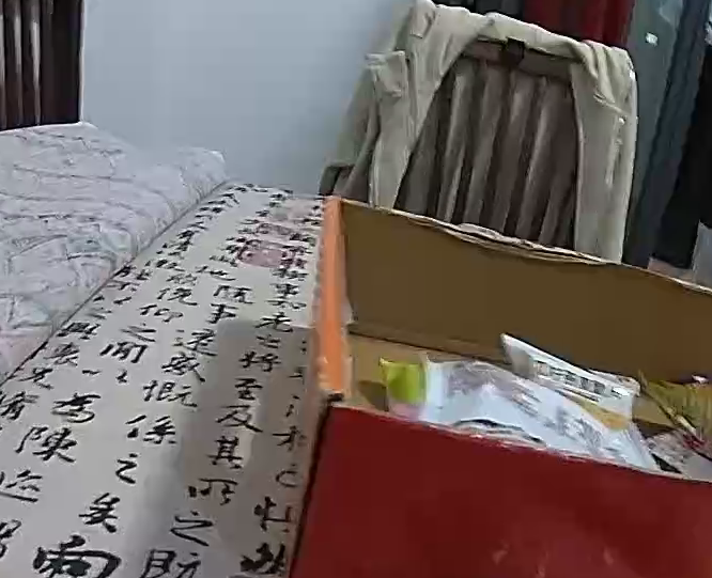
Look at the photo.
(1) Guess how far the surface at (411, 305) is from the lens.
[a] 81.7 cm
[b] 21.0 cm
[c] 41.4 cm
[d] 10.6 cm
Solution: c
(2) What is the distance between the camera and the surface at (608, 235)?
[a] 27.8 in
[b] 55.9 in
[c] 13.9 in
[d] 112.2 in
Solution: b
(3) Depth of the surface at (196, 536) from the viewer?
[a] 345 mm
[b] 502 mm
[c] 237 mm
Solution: c
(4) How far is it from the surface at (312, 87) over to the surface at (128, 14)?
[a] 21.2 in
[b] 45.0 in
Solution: a
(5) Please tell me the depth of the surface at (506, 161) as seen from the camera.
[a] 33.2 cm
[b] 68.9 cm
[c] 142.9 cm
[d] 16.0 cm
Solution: c
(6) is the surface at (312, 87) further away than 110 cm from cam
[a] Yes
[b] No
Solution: a
